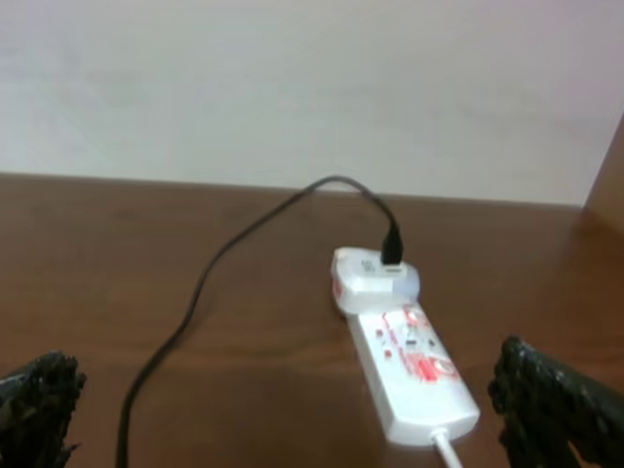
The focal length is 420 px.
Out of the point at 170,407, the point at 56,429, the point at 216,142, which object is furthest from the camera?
the point at 216,142

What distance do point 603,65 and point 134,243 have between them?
2.191 ft

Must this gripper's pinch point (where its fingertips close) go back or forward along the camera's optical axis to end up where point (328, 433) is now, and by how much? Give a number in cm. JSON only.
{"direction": "forward", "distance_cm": 18.7}

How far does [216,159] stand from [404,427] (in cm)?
44.1

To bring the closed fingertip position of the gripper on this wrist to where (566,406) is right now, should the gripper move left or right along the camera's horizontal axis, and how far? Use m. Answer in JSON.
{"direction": "right", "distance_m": 0.053}

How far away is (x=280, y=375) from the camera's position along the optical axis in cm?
32.0

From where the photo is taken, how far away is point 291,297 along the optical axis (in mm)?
405

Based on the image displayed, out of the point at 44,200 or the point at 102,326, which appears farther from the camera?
the point at 44,200

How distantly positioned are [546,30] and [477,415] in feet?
1.735

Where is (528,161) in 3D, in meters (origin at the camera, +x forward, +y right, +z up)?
(0.676, 0.330, 0.111)

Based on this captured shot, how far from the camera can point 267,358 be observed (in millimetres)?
333

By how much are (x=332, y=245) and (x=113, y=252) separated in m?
0.245

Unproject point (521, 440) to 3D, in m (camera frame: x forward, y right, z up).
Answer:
(0.089, 0.042, -0.042)

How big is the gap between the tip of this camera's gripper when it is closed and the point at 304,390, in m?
0.230

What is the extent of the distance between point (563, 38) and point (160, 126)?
0.556 metres

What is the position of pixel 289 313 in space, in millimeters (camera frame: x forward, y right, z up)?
(383, -21, -72)

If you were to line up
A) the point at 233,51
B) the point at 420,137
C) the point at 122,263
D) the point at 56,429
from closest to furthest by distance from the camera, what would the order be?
the point at 56,429
the point at 122,263
the point at 233,51
the point at 420,137

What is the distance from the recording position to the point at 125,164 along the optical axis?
1.901 feet

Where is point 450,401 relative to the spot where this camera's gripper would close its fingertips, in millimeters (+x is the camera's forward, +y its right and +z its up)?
(194, 100, -76)

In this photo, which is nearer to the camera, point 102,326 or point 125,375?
point 125,375

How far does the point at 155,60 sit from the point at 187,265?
0.280 meters

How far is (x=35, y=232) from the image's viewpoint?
44.4 centimetres

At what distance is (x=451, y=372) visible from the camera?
0.314 m

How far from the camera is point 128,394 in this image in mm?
282

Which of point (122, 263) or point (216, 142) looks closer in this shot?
point (122, 263)

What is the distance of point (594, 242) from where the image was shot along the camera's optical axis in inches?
23.35

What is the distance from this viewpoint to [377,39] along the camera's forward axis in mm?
555
